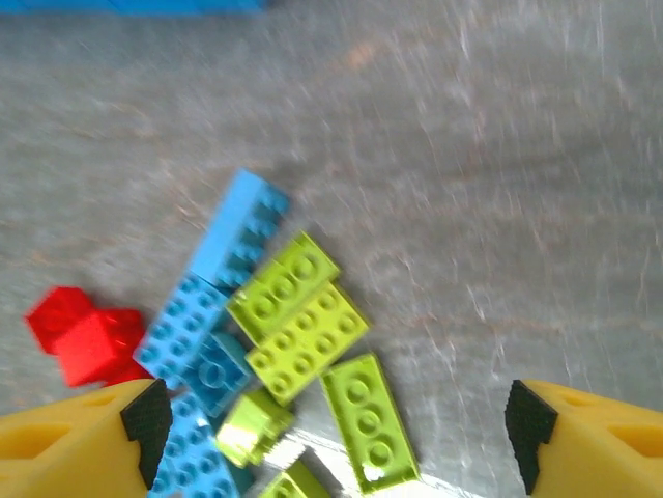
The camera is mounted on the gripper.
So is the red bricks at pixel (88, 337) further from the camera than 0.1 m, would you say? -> yes
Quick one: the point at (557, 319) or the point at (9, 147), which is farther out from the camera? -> the point at (9, 147)
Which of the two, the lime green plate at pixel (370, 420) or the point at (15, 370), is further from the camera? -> the point at (15, 370)
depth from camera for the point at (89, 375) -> approximately 0.234 m
